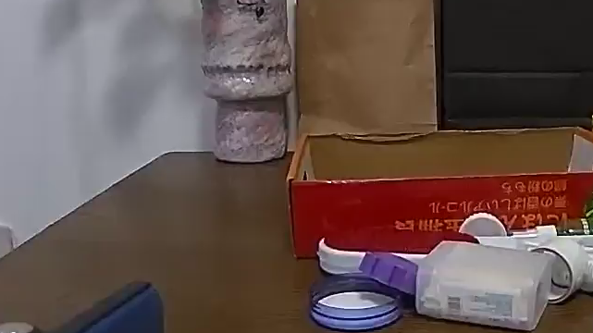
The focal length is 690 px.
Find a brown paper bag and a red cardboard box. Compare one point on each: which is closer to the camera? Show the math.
Brown paper bag: at (365, 31), depth ≈ 99.9 cm
Red cardboard box: at (360, 191), depth ≈ 59.2 cm
Comparison: 59.2 < 99.9
Answer: red cardboard box
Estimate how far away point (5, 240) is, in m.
1.14
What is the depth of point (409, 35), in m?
0.99
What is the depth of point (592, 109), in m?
0.94
